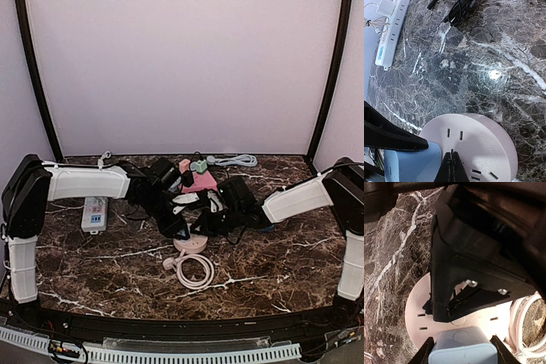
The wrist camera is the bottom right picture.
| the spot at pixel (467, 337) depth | 0.084 m |
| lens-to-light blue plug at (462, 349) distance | 0.067 m |
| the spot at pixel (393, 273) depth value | 0.145 m |
